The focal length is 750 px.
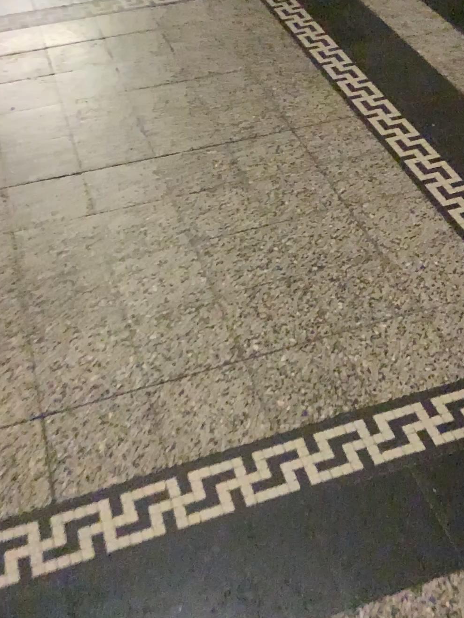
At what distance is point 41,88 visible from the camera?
2.43 metres

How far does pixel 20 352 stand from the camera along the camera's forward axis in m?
1.59

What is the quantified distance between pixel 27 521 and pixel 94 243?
0.74 m

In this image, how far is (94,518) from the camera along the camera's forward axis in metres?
1.29

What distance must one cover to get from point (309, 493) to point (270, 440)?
0.43 ft

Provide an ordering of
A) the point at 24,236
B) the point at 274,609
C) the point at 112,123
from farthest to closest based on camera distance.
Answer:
the point at 112,123, the point at 24,236, the point at 274,609

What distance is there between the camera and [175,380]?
150 cm

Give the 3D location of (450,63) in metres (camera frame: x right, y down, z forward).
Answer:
(0.71, -0.80, 2.39)

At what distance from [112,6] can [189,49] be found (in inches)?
19.9

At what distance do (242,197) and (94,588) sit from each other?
3.46 ft

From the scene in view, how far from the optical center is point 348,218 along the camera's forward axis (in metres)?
1.83

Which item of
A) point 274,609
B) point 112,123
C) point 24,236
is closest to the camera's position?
point 274,609

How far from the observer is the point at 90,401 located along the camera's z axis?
148 centimetres

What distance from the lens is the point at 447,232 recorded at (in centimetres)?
177

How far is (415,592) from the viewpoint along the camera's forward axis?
115cm

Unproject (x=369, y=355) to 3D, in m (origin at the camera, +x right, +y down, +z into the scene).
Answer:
(0.28, 0.09, 1.50)

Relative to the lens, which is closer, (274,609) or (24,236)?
(274,609)

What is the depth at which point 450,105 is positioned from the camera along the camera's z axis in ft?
7.20

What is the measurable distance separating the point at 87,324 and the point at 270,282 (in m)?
0.41

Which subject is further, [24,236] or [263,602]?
[24,236]

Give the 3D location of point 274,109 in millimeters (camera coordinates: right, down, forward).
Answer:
(128, -603, 2247)

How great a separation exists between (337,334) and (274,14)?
5.46 ft
